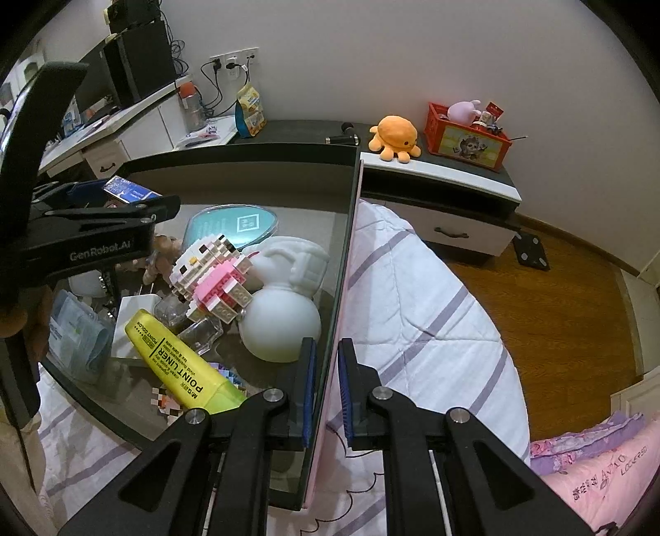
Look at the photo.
Given 440 millimetres, is the point at <432, 245> nearer the camera than that?
[A] No [B] Yes
Answer: [A] No
How far off is the point at <348, 154> from the point at <432, 245>?
[A] 964 millimetres [B] 460 millimetres
Answer: [A] 964 millimetres
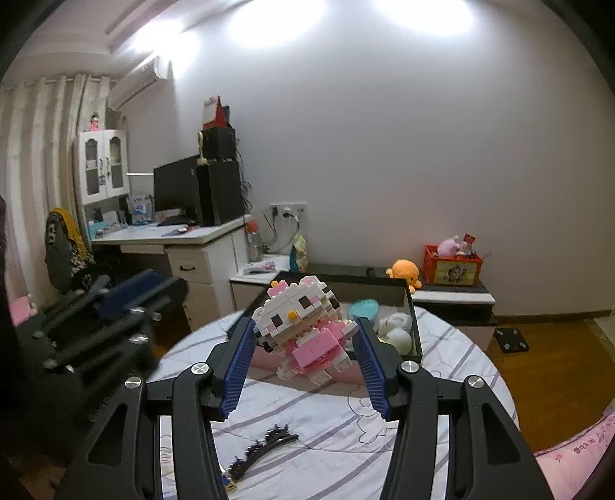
Given 3000 millimetres, is the point at <276, 205> nearer the camera than that?
[A] Yes [B] No
Answer: [A] Yes
How far off is the point at <276, 205> from the point at <387, 356>?
[A] 2206 millimetres [B] 3402 millimetres [C] 1431 millimetres
Answer: [C] 1431 millimetres
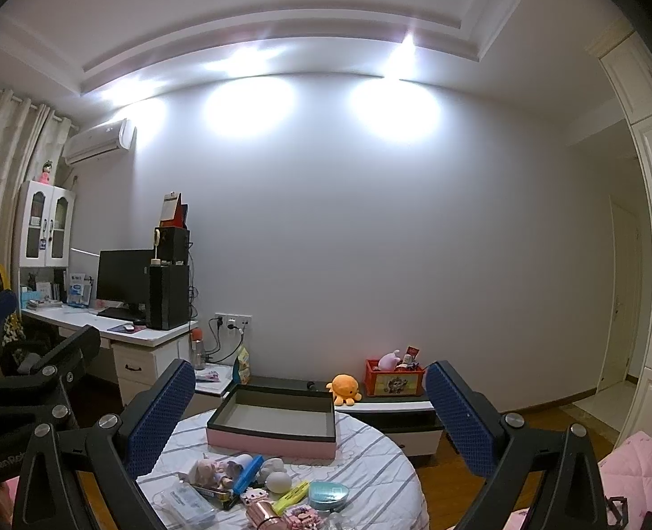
Given 2500 millimetres, is the point at <369, 152> nearer the camera than that?
[A] No [B] Yes
Answer: [B] Yes
How far off is the point at <369, 152> from the point at <372, 377>?
[A] 1350 millimetres [B] 637 millimetres [C] 301 millimetres [D] 2859 millimetres
Answer: [A] 1350 millimetres
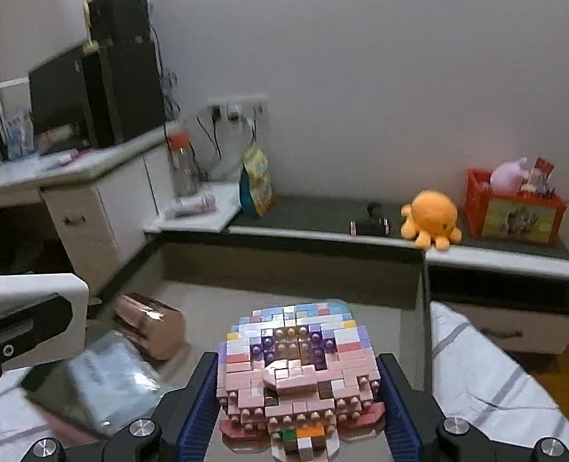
Given 600 millimetres, is the point at <528, 211> nearer the camera than that?
[A] Yes [B] No
Answer: [B] No
How far off is the point at <317, 18> from the point at <48, 230>?
[A] 2109 millimetres [B] 4082 millimetres
Answer: [A] 2109 millimetres
